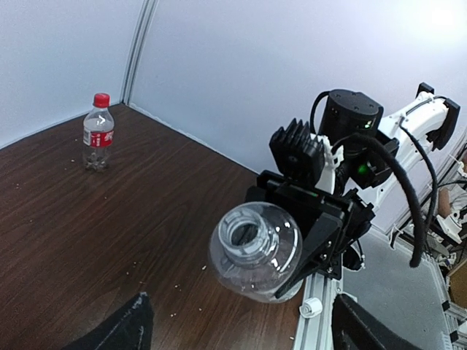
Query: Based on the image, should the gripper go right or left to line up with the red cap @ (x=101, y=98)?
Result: left
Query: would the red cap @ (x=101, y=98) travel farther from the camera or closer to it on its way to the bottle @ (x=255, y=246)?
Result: closer
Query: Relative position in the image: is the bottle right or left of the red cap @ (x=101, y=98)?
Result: right
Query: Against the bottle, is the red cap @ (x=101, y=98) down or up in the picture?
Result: up
